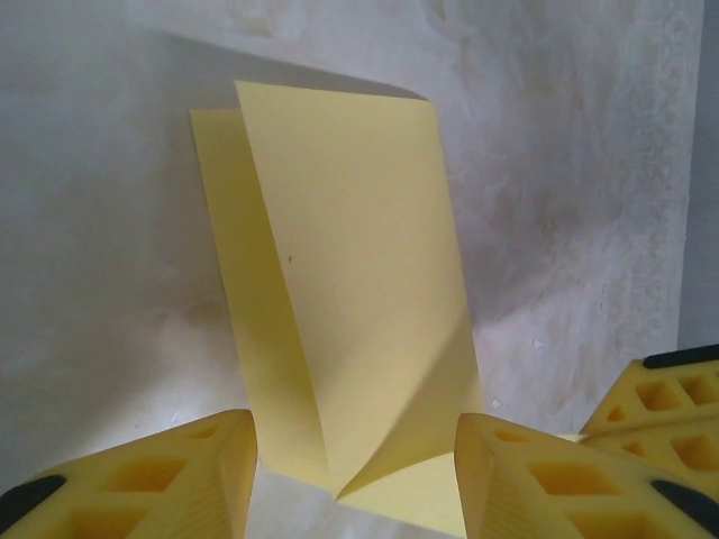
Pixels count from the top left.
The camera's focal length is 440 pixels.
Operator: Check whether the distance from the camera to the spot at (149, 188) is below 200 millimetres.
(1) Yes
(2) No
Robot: 1
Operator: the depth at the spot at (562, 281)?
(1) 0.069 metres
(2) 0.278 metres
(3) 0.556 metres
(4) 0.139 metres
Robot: 2
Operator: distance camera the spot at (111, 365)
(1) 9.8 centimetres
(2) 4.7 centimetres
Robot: 1
